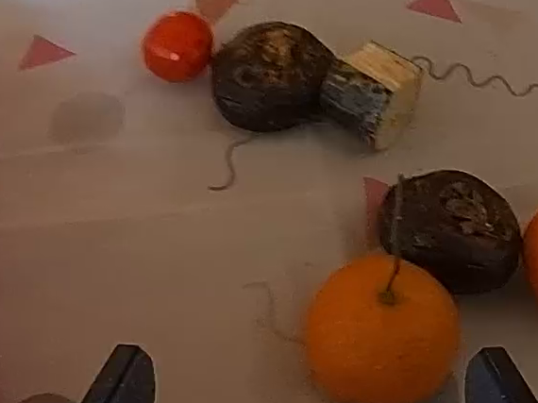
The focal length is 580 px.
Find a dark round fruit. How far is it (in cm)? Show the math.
Location: (456, 226)
Edge pixels: (397, 232), (521, 232)
Span in the image = 521 - 397 = 124 px
Actual span ≈ 3.7 cm
Distance from the camera = focal length · actual span / span in the image = 580 · 3.7 / 124 = 17.3 cm
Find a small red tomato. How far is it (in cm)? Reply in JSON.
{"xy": [178, 43], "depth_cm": 21.1}
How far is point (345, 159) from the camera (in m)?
0.205
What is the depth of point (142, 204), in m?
0.191
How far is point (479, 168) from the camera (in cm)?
20.5
